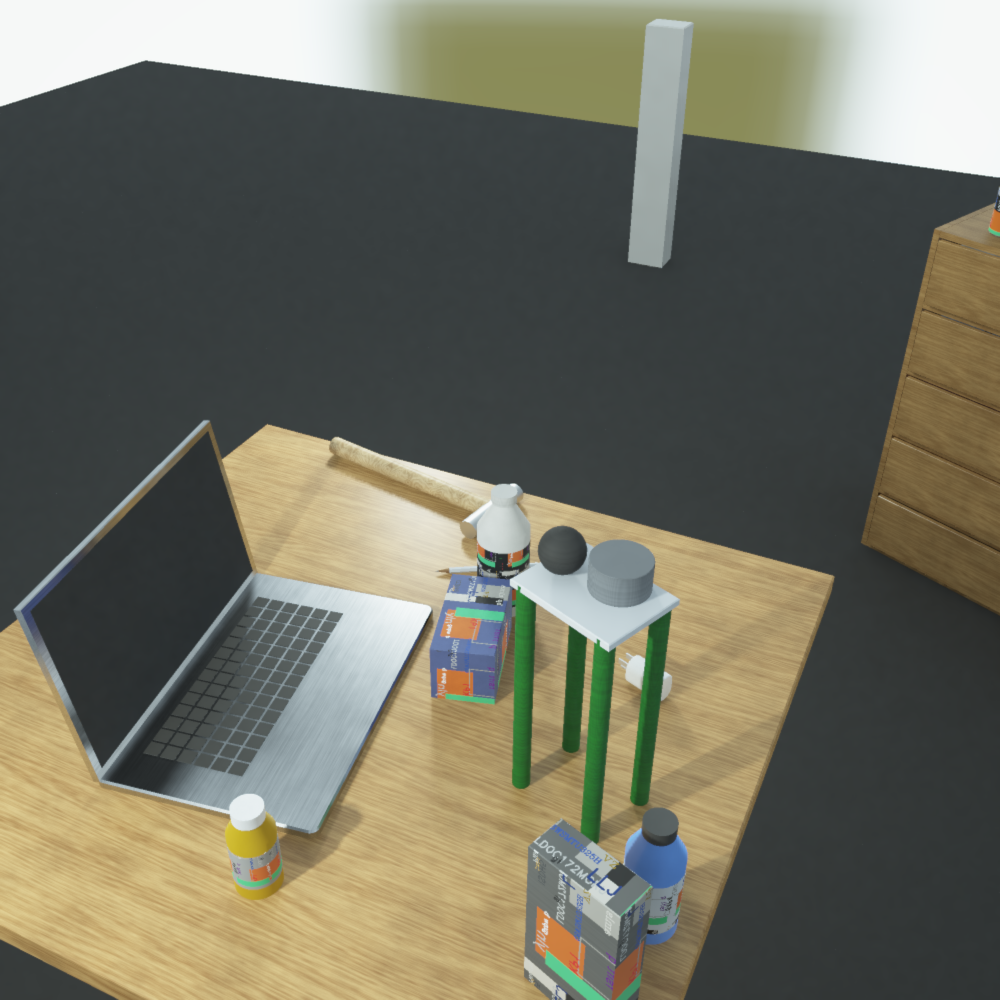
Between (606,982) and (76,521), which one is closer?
(606,982)

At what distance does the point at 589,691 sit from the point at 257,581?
436 millimetres

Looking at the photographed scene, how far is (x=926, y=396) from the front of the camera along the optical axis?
2.40 meters

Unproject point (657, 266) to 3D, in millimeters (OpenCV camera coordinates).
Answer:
(573, -850, 4082)

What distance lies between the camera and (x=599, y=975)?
86.4 centimetres

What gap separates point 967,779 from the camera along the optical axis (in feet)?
6.83

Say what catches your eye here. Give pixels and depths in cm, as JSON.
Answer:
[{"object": "ball", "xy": [562, 550], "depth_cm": 97.0}, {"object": "laptop", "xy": [212, 655], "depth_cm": 127.1}]

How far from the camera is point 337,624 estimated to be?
1318 millimetres

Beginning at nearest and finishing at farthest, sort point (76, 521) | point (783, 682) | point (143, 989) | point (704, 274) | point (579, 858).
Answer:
point (579, 858), point (143, 989), point (783, 682), point (76, 521), point (704, 274)

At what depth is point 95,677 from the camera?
1.11m

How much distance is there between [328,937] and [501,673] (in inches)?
14.62

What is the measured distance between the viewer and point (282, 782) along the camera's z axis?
1118mm

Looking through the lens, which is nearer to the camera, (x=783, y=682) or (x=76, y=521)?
(x=783, y=682)

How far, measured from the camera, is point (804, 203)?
4669 millimetres

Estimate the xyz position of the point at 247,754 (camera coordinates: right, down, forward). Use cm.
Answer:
(-25.8, 26.0, 114.7)

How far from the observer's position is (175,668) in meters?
1.24

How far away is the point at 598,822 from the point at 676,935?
0.12 m

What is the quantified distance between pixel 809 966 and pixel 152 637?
1183 millimetres
